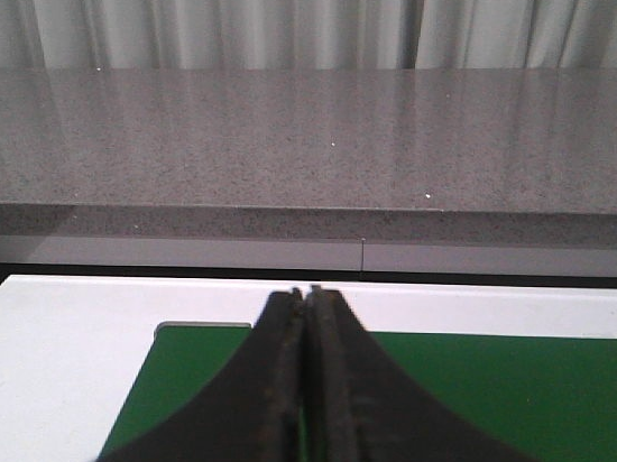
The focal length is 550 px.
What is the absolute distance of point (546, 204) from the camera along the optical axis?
571mm

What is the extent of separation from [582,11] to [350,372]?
3.829ft

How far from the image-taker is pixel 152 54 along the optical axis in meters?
1.14

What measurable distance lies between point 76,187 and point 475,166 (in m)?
0.47

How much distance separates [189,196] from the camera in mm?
607

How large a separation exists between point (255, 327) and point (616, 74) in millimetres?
1158

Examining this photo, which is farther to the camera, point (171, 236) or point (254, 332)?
point (171, 236)

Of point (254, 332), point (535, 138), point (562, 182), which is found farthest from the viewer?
point (535, 138)

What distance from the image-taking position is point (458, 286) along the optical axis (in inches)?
24.23

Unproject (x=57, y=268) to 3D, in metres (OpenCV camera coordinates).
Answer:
(-0.297, 0.044, 0.656)

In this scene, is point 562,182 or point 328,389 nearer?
point 328,389

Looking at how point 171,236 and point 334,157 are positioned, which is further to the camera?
point 334,157

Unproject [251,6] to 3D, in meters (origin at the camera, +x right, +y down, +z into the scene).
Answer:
(-0.112, -0.443, 1.064)

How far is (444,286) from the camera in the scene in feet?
2.02

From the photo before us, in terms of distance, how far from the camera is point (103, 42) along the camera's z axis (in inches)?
43.82

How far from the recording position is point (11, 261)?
2.152ft

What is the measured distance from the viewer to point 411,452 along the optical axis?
6.6 cm

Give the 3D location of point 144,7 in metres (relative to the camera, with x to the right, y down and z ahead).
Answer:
(-0.332, -0.452, 1.093)

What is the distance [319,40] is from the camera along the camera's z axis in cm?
110.1

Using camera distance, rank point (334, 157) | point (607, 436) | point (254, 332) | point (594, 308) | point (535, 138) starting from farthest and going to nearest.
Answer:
point (535, 138) > point (334, 157) > point (594, 308) > point (607, 436) > point (254, 332)

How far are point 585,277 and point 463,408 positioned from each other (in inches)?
12.29

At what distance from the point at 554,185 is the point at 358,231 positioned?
224 millimetres

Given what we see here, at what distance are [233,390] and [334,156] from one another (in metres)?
0.63
